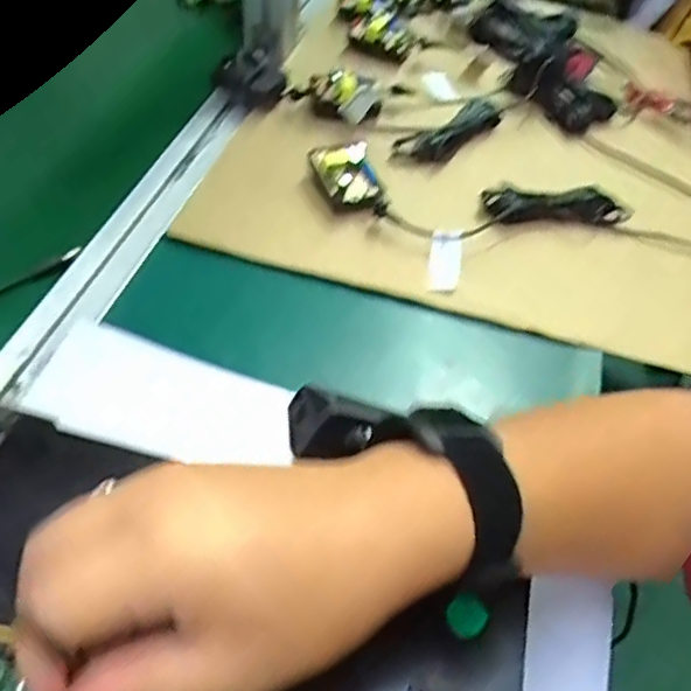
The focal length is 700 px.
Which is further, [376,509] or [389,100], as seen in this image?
[389,100]

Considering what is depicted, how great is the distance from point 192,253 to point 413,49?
34.3 cm

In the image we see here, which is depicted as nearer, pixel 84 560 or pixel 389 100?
pixel 84 560

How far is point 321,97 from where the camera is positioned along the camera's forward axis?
0.575 meters

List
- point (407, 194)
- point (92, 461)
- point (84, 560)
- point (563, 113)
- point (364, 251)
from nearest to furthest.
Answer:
point (84, 560), point (92, 461), point (364, 251), point (407, 194), point (563, 113)

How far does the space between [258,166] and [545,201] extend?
0.216 m

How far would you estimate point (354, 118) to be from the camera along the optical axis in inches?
22.49

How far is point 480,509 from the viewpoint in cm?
22.8

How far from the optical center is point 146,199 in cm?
49.3

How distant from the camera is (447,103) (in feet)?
2.045

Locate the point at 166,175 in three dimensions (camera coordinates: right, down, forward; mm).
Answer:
(-131, -124, 514)

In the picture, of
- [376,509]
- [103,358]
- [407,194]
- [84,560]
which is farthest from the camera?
[407,194]

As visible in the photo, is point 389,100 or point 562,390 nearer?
point 562,390

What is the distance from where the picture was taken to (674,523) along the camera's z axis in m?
0.276

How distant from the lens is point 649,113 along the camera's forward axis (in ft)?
2.090

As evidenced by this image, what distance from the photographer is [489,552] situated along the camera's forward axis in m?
0.228

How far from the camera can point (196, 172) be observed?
1.683ft

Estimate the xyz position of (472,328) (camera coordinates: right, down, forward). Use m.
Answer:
(0.078, -0.010, 0.435)

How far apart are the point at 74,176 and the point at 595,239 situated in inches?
21.94

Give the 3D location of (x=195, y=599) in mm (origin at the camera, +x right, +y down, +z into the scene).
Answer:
(-39, 66, 184)

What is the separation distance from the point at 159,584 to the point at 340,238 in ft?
1.135

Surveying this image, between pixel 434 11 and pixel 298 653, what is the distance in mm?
700
